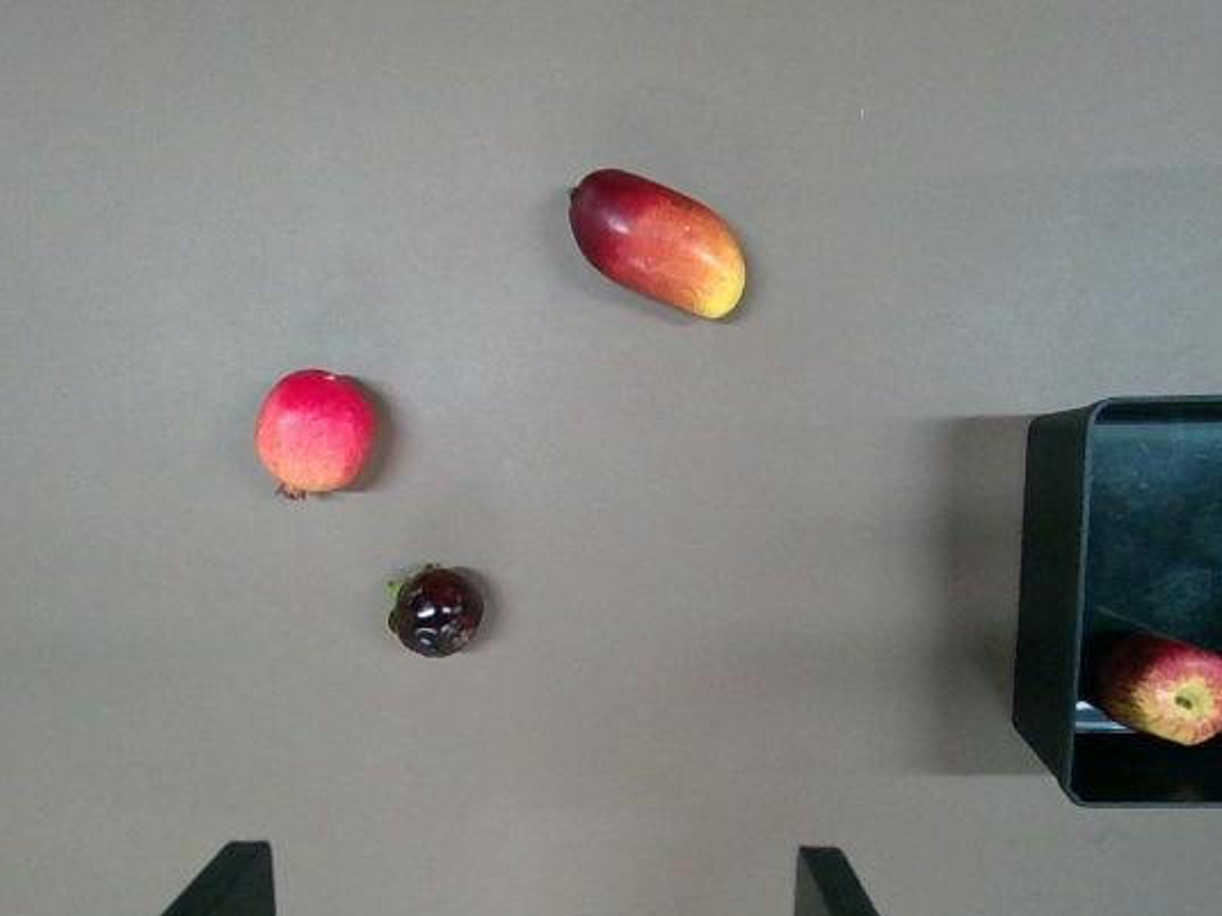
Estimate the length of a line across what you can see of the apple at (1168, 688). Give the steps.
Physical size: about 6.1 cm
Endpoints: (1153, 736), (1184, 643)
Size in the image = sqrt((1184 - 1153)^2 + (736 - 643)^2) = 98 px
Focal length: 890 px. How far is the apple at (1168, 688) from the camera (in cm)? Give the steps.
Depth = focal length * physical size / size in the image = 890 * 6.1 / 98 = 55.4 cm
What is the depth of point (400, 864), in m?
0.67
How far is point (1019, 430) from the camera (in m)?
0.59
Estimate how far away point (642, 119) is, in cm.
57.4
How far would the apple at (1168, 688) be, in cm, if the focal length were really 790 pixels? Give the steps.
Depth = focal length * physical size / size in the image = 790 * 6.1 / 98 = 49.2 cm
